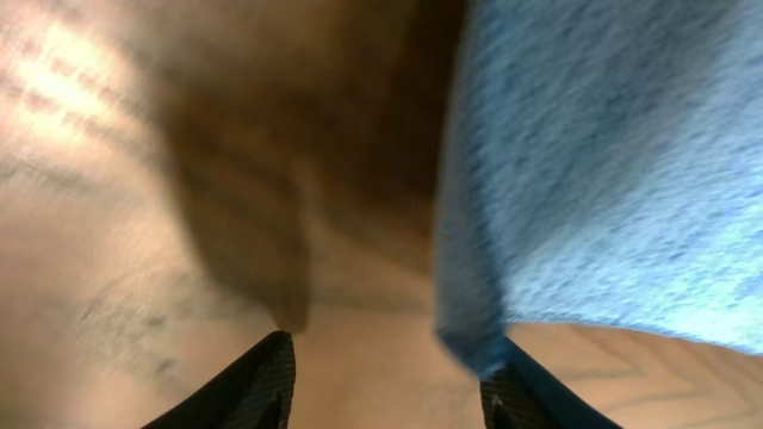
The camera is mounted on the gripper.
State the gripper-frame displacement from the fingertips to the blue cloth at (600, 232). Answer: Travel 0.063 m to the right, 0.019 m up and 0.026 m forward.
